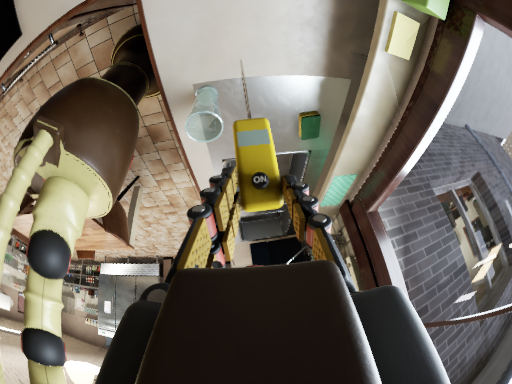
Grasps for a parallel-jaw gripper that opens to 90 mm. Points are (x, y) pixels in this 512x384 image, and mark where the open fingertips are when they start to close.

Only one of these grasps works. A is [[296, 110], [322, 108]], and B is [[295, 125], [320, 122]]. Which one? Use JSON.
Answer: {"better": "B", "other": "slips"}

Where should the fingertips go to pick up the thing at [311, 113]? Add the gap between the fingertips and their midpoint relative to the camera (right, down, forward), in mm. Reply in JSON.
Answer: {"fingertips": [[295, 119], [321, 114]], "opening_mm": 90, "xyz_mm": [167, -239, 569]}

